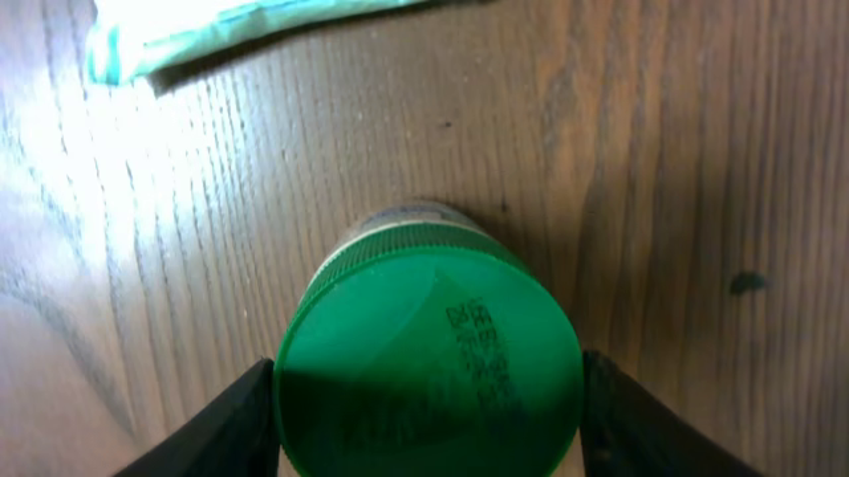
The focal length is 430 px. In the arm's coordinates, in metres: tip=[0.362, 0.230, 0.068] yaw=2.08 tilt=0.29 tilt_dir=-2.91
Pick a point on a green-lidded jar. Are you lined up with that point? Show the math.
Green-lidded jar: pixel (429, 371)
Where the gripper would land: (419, 394)
Offset right in the picture ≈ 0.001 m
Offset up in the picture ≈ 0.011 m
Picture right, in the arm's axes = (cos(yaw), sin(yaw)) = (cos(2.08), sin(2.08)) = (-0.487, 0.873)
Picture up, in the arm's axes = (-sin(yaw), cos(yaw)) = (-0.873, -0.487)
Move = offset right · picture right + offset up · picture up = 0.001 · (-0.487, 0.873) + 0.011 · (-0.873, -0.487) = (-0.010, -0.004) m
Target = tip + move = (0.362, 0.230) + (-0.010, -0.004) = (0.352, 0.226) m
Length of the move = √((-0.010)² + (-0.004)²) = 0.011 m
Lined up (within 0.02 m)? 0.011 < 0.02, so yes
